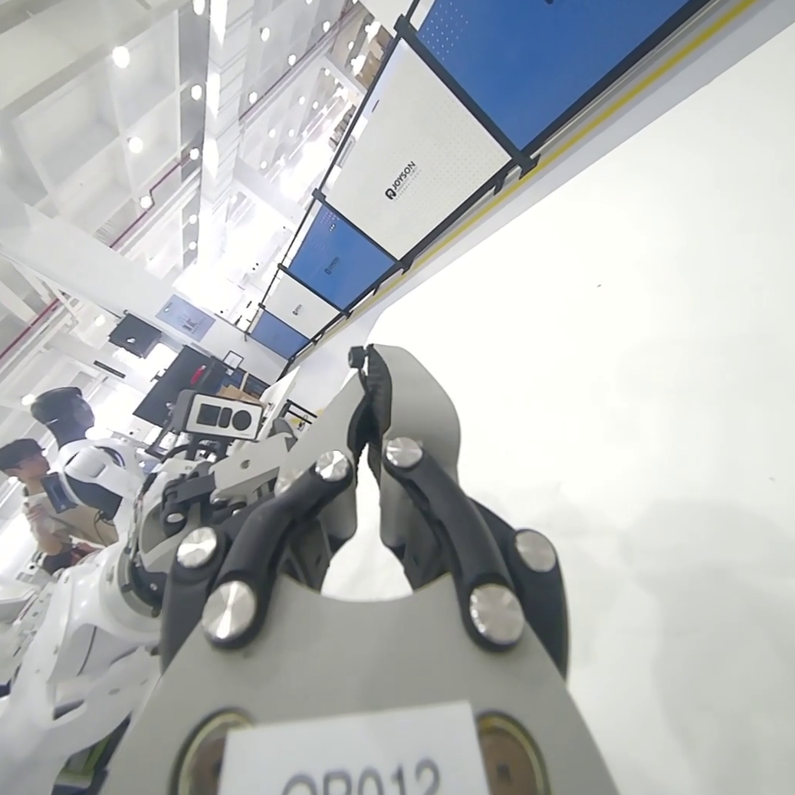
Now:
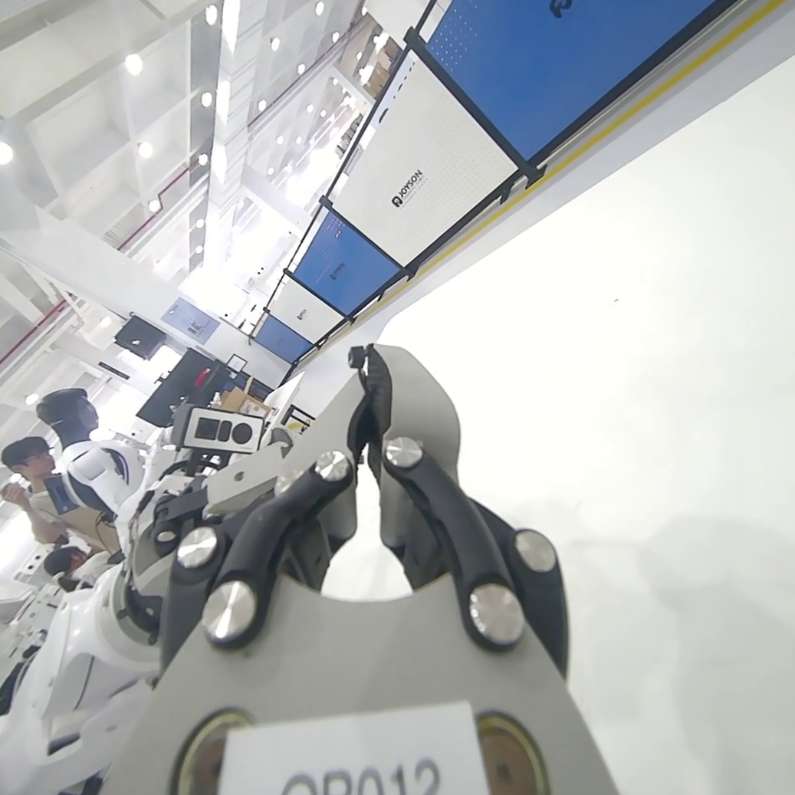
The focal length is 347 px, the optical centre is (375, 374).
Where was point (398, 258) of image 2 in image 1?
[392, 251]
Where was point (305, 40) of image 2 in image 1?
[295, 30]
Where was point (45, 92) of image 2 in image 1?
[31, 87]
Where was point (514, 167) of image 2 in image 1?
[508, 157]
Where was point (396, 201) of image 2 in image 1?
[390, 193]
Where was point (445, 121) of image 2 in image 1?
[437, 111]
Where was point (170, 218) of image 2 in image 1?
[162, 214]
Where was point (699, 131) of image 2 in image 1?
[682, 115]
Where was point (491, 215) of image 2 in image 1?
[484, 207]
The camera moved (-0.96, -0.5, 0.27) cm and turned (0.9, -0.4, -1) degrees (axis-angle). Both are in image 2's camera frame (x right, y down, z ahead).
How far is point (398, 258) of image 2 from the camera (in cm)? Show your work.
Same point in image 1: (392, 251)
Lens distortion: small
Corrected for the turn = (392, 251) rotated by (-0.9, 0.4, 1) degrees = (396, 257)
Parallax in x = 396 − 398 = -2 px, too small to triangulate
Estimated depth ≈ 335.2 cm
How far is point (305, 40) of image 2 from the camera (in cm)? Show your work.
Same point in image 1: (295, 30)
Lens distortion: small
Corrected for the turn = (295, 30) rotated by (-0.9, 0.4, 1) degrees = (305, 40)
Parallax in x = 305 − 305 = 0 px, too small to triangulate
Estimated depth ≈ 641.6 cm
